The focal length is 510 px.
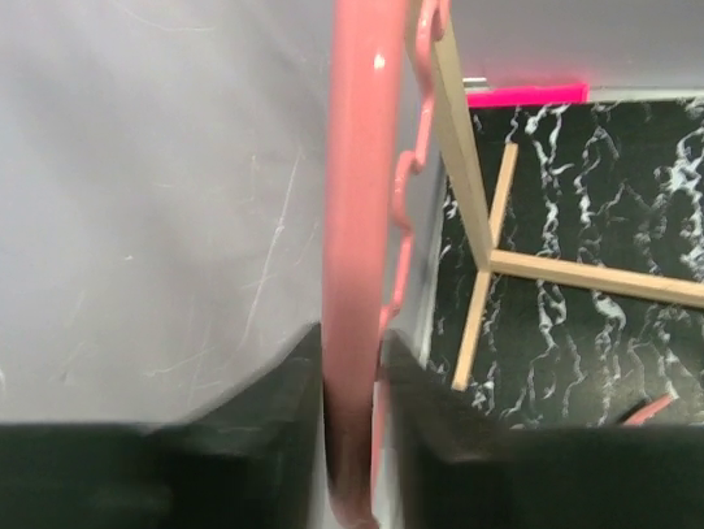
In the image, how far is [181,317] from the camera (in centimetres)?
20.7

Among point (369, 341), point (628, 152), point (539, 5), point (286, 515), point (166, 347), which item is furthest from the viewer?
point (628, 152)

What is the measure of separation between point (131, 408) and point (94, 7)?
0.444ft

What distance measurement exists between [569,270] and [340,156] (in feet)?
1.530

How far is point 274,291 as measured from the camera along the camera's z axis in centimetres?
27.6

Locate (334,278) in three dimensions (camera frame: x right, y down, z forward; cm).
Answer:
(-0.3, 0.3, 9.8)

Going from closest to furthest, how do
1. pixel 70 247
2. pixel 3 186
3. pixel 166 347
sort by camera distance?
pixel 3 186 → pixel 70 247 → pixel 166 347

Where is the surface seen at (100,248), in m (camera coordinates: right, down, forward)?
(-0.082, -0.005, 0.167)

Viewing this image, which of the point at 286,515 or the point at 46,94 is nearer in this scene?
the point at 286,515

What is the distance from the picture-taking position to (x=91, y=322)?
167mm

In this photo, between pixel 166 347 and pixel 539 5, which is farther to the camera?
pixel 539 5

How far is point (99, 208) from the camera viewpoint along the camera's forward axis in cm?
16.5

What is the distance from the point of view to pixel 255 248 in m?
0.252

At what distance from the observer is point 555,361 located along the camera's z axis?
1.661ft

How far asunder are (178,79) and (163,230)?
0.056m

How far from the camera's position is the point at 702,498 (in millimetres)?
30

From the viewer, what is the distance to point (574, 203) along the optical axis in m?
0.541

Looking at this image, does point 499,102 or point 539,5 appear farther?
point 499,102

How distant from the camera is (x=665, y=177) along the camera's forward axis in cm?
51.8

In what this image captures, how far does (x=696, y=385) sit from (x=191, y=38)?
50.5cm

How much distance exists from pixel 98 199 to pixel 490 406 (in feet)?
1.469

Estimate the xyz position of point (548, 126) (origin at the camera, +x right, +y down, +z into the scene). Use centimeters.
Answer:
(22.3, -15.6, 57.3)

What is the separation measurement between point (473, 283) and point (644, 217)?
186mm
